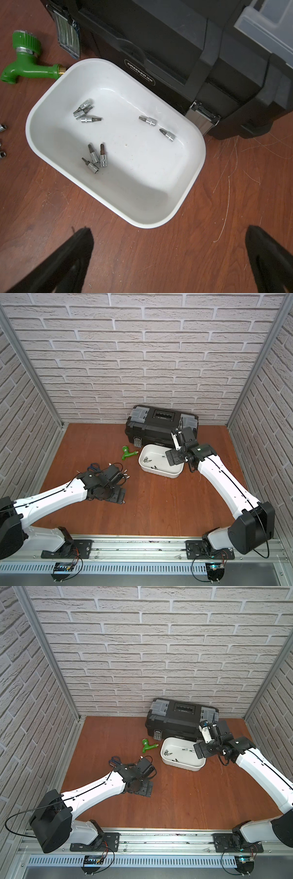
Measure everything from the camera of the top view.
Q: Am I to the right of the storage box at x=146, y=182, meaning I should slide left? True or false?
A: true
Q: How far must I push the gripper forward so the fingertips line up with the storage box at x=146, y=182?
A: 170 millimeters
